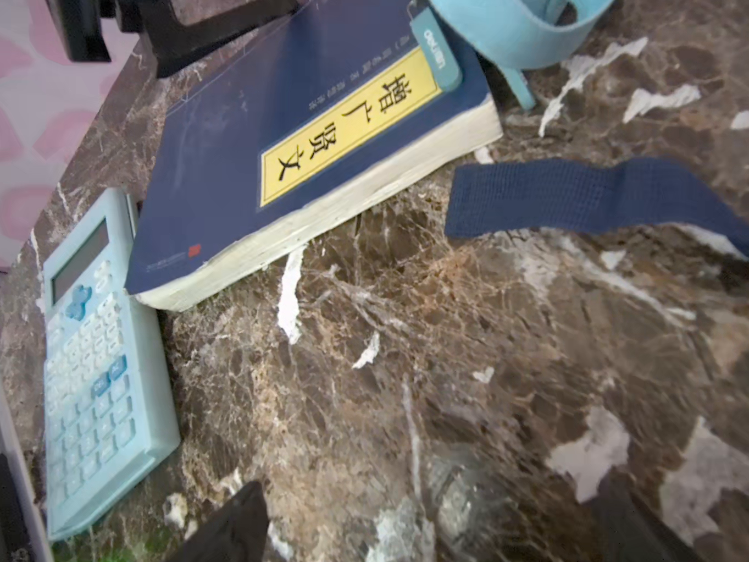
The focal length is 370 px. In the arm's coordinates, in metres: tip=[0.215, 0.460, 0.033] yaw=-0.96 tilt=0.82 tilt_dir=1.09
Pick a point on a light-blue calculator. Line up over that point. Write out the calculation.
Light-blue calculator: pixel (94, 368)
Spot straight below the gripper: (462, 454)
Offset right in the image ~ -0.191 m
Offset up in the image ~ 0.027 m
Image right, in the arm's axes = (cos(yaw), sin(yaw)) = (cos(-0.96), sin(-0.96)) = (0.574, -0.819)
Image up, in the arm's axes = (-sin(yaw), cos(yaw)) = (0.819, 0.574)
Move = offset right * image right + offset up * image up = -0.191 * (0.574, -0.819) + 0.027 * (0.819, 0.574) = (-0.088, 0.172) m
Target = tip + move = (0.215, 0.460) + (-0.088, 0.172) = (0.127, 0.632) m
Length of the move = sqrt((-0.088)**2 + 0.172**2) = 0.193 m
Lined up before the move (within 0.02 m)? 0.193 >= 0.02, so no
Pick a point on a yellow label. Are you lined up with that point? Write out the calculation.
Yellow label: pixel (304, 130)
Spot straight below the gripper: (462, 454)
Offset right in the image ~ -0.068 m
Offset up in the image ~ 0.123 m
Image right, in the arm's axes = (cos(yaw), sin(yaw)) = (cos(-0.96), sin(-0.96)) = (0.574, -0.819)
Image up, in the arm's axes = (-sin(yaw), cos(yaw)) = (0.819, 0.574)
Move = offset right * image right + offset up * image up = -0.068 * (0.574, -0.819) + 0.123 * (0.819, 0.574) = (0.062, 0.126) m
Target = tip + move = (0.215, 0.460) + (0.062, 0.126) = (0.277, 0.586) m
Length of the move = sqrt(0.062**2 + 0.126**2) = 0.140 m
Lined up (within 0.02 m)? 0.140 >= 0.02, so no
